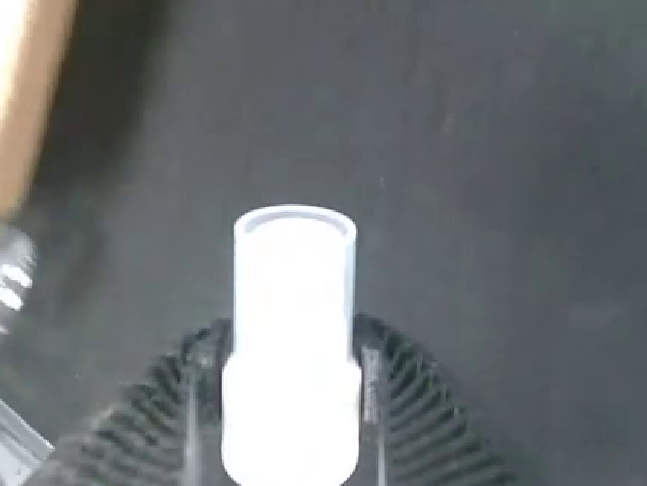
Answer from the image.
Not the pixel distance, the real one: how far is the point at column 407, row 317 from the point at column 644, row 137, in centimetres? Return JSON.
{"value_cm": 11.2}
What depth does the camera see the point at column 573, row 306 at, in centimetres? Return JSON.
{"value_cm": 27.5}
What is the Euclidean distance between the point at column 646, row 192 and the point at column 230, row 111, in centimetres? Return JSON.
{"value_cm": 16.1}
Checking: how far is the point at column 230, row 111 from my camera right now, in centimetres? Return JSON.
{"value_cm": 24.6}
Between the point at column 580, row 218 and the point at column 573, row 306, what's the distance, in centimetres? Return JSON.
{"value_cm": 3.6}
